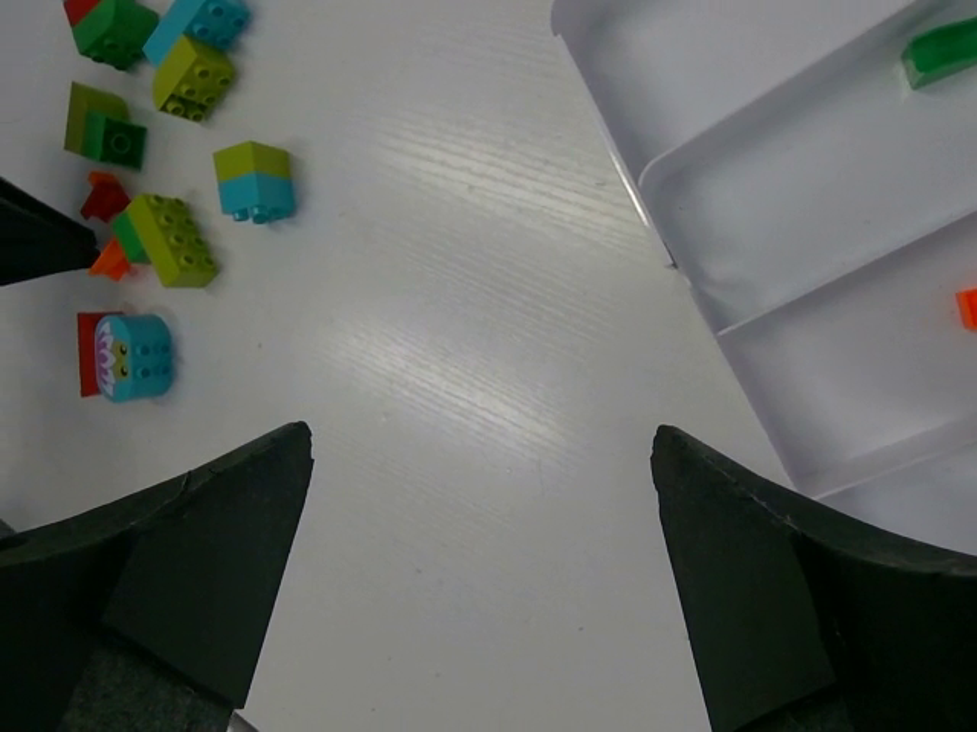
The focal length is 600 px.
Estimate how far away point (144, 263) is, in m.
0.444
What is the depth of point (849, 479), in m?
0.254
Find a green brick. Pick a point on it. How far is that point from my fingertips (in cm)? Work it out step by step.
Where the fingertips would meet: pixel (478, 437), depth ≈ 14.9 cm
Green brick: pixel (935, 51), depth ≈ 23.5 cm
Forward = object depth − fingertip depth = 23.5 − 14.9 = 8.6 cm
Right of the fingertips ≈ 17.8 cm
Down from the fingertips ≈ -14.2 cm
Straight-line distance = √(forward² + right² + down²) = √(8.6² + 17.8² + (-14.2)²) = 24.3 cm
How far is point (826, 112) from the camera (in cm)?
26.2
